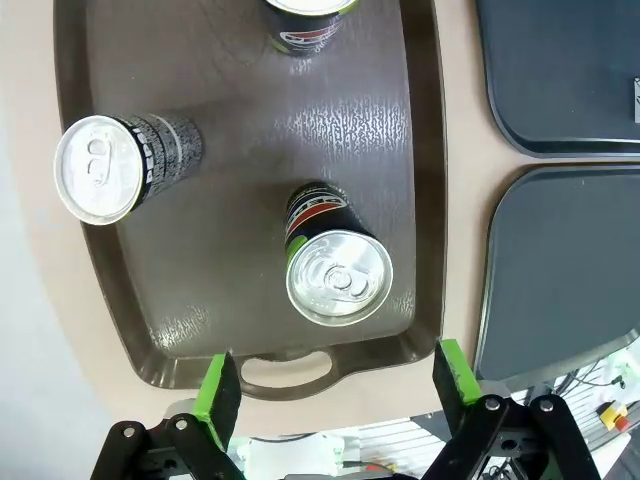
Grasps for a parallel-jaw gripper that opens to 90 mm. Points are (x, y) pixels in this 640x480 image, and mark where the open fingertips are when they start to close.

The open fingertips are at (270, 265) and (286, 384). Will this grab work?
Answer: No

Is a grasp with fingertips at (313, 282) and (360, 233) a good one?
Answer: No

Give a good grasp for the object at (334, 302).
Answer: [[270, 274], [397, 238]]

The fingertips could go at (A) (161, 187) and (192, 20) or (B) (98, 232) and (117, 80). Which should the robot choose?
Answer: B

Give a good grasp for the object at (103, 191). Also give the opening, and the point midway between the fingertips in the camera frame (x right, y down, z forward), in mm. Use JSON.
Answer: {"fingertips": [[104, 98], [142, 224]], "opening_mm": 74, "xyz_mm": [-107, -45, 173]}

